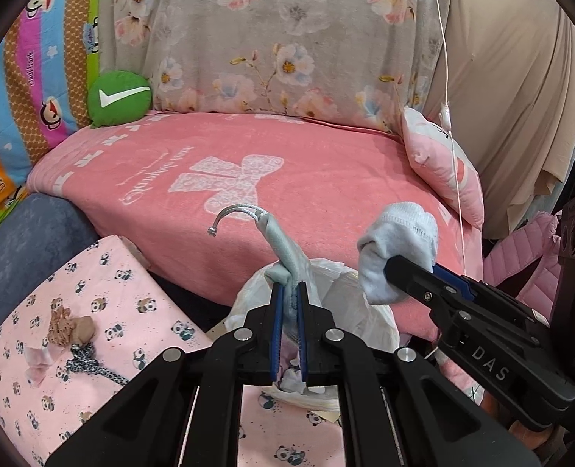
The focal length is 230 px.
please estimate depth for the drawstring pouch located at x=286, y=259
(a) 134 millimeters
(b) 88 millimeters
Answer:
a
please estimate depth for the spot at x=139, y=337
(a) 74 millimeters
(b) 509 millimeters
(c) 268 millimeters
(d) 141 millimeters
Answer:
c
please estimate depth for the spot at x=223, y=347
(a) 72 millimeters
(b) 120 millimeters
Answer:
a
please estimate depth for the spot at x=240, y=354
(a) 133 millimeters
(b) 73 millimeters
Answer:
b
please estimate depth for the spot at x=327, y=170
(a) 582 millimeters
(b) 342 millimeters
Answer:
a
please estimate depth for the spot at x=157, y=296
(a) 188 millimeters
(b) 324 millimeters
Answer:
b
